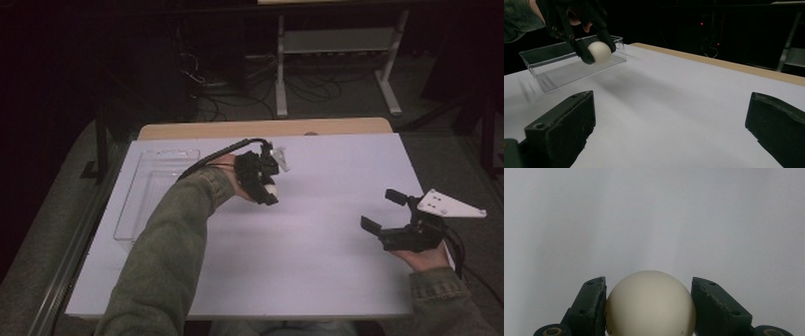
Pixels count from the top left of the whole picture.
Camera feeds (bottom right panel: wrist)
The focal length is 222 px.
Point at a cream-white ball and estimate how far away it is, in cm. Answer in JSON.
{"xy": [651, 316], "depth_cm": 7.6}
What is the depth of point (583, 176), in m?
0.24
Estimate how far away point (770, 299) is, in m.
0.20
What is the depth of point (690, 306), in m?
0.09
